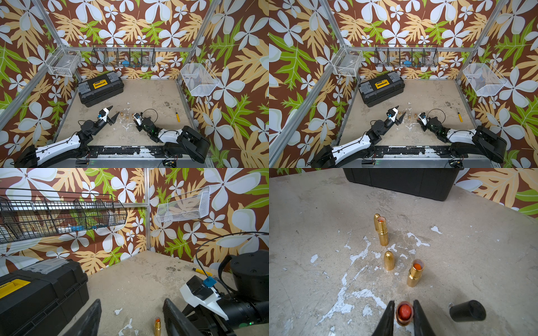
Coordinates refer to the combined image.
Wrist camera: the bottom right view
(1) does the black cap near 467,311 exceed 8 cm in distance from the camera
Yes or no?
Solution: yes
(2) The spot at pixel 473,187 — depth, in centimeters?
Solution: 43.6 cm
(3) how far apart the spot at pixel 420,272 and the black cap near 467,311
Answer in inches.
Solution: 2.8 in
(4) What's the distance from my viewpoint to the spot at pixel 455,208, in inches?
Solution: 12.7 in
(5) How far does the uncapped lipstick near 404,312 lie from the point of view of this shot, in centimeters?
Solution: 8.7 cm
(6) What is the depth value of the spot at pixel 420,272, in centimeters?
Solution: 12.2 cm
